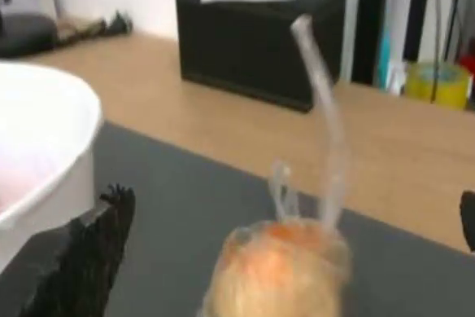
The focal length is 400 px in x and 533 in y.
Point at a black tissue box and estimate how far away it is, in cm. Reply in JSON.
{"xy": [258, 38], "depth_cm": 48.6}
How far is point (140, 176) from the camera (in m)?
0.38
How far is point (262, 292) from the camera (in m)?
0.22
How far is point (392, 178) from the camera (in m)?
0.39
